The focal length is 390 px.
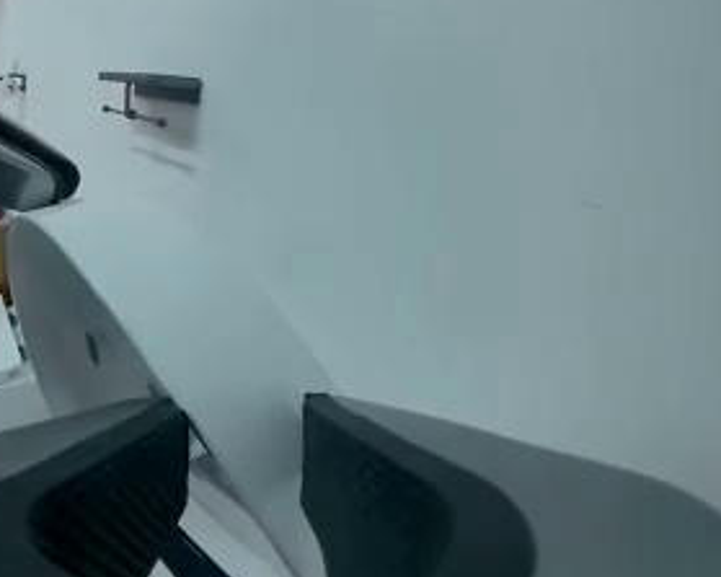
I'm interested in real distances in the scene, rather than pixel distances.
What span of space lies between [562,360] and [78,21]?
156.9cm

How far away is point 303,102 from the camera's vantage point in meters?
0.493

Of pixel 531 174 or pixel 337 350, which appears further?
pixel 337 350

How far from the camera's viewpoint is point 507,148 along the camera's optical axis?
37.8cm

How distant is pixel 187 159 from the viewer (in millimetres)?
662

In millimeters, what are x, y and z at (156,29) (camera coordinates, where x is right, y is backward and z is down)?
(-424, -649, -561)

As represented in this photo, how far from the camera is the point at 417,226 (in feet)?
1.477

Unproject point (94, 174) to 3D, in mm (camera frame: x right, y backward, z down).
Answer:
(-784, -946, -321)

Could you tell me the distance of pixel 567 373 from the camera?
396 mm

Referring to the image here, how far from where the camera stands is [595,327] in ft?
1.223

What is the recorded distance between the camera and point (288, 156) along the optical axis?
1.734ft

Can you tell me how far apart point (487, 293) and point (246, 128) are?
16.65 inches

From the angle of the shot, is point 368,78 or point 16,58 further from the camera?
point 16,58

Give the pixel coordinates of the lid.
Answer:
(117,319)

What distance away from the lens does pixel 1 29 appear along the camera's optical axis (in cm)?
199.6

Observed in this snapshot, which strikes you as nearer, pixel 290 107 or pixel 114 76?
pixel 290 107

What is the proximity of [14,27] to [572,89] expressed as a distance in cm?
325.4

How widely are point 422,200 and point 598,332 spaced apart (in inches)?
8.72
